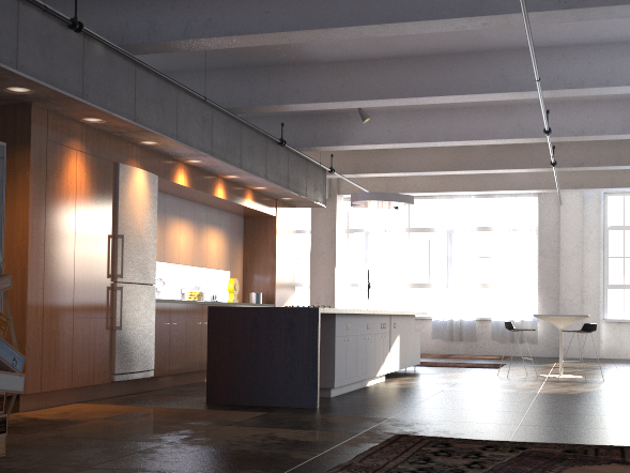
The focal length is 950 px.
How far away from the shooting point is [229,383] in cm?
921

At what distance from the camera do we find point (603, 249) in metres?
21.8

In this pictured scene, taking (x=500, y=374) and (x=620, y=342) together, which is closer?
(x=500, y=374)

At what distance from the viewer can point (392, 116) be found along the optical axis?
14.4m

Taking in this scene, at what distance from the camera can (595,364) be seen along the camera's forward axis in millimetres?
18629

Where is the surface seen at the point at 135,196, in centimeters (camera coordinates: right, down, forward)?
(-192, -43, 1010)

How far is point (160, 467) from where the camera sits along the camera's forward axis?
5.38 meters

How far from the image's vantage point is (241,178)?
1280 centimetres

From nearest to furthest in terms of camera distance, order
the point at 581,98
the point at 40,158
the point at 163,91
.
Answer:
1. the point at 40,158
2. the point at 163,91
3. the point at 581,98

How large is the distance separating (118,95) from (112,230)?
1.55m

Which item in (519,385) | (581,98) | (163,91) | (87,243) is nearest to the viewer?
(87,243)

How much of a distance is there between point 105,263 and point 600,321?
14890 millimetres

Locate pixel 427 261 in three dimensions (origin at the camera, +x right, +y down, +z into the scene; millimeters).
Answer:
(2673, 607, 22726)

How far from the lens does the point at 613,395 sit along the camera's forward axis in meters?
11.1

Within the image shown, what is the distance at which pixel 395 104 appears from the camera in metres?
11.7

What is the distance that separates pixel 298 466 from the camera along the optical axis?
5524 mm

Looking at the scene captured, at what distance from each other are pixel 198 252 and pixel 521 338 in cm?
1076

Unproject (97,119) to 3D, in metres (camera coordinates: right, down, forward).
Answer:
(-2.06, -1.11, 8.98)

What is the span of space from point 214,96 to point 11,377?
22.2 feet

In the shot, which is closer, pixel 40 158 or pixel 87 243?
pixel 40 158

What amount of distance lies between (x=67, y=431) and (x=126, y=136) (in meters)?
3.87

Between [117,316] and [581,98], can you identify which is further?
[581,98]

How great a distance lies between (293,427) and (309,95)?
211 inches
